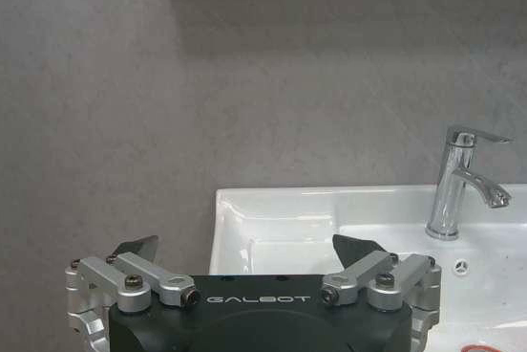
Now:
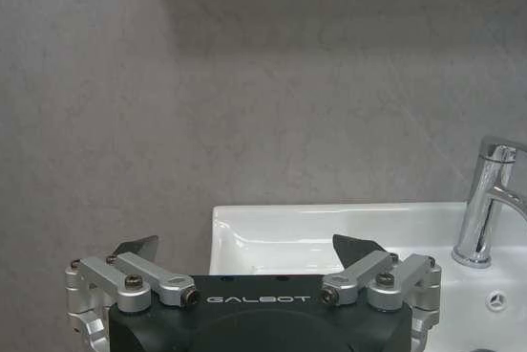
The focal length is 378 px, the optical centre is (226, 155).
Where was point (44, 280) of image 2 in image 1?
[67, 257]
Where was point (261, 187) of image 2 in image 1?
[258, 173]
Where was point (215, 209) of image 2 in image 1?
[218, 191]
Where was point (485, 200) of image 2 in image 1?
[451, 181]
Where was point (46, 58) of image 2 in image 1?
[71, 61]
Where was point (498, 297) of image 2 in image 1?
[462, 263]
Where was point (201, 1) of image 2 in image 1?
[206, 10]
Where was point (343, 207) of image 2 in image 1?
[330, 189]
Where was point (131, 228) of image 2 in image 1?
[144, 209]
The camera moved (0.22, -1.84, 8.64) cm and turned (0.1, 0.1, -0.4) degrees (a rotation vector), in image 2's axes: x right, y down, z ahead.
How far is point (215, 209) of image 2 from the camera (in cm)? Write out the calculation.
Same point in image 1: (218, 191)
Lens distortion: small
Corrected for the turn = (218, 191) rotated by (-0.1, -0.1, 0.4) degrees = (217, 192)
Shift in y = 192 - 209 = -17 px
Pixels from centre = 192 - 155 = 37 px
Depth = (focal length × move down - pixels from centre × move ahead) / shift = (378 × (-1.84) - 37 × 8.64) / (-17) = (-695.52 - 319.68) / (-17) = -1015.2 / (-17) = 59.7 cm
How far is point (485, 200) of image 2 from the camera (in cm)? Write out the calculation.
Same point in image 1: (451, 181)
Lens distortion: small
Corrected for the turn = (451, 181) rotated by (-0.1, -0.1, 0.4) degrees = (450, 183)
Shift in x = 450 - 485 = -35 px
Pixels from centre = 450 - 226 = 224 px
Depth = (focal length × move right - pixels from centre × move ahead) / shift = (378 × 0.22 - 224 × 8.64) / (-35) = (83.16 - 1935.36) / (-35) = -1852.2 / (-35) = 52.9 cm
